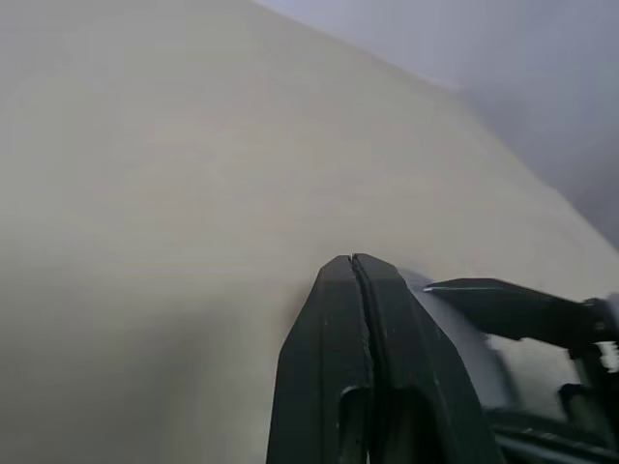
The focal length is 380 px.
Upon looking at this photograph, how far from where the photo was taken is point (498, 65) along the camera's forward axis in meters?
0.86

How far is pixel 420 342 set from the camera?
63 mm

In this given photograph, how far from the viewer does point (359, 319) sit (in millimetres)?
69

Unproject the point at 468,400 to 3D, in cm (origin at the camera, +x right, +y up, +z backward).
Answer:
(2.4, -2.5, -5.7)

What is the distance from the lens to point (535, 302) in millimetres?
177

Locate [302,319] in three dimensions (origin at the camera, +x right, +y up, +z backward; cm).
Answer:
(-0.1, -1.6, -7.2)

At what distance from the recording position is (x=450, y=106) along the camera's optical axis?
74.3 centimetres

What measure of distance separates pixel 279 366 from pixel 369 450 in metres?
0.02

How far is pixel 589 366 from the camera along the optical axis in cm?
17.5

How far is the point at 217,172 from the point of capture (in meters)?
0.22

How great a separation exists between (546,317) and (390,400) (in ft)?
0.52

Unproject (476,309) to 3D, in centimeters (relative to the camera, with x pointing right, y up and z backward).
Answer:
(7.9, -3.6, -18.0)

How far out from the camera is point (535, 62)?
2.877 ft

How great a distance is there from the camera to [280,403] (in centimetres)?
5.9

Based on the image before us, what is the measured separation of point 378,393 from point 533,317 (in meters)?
0.16
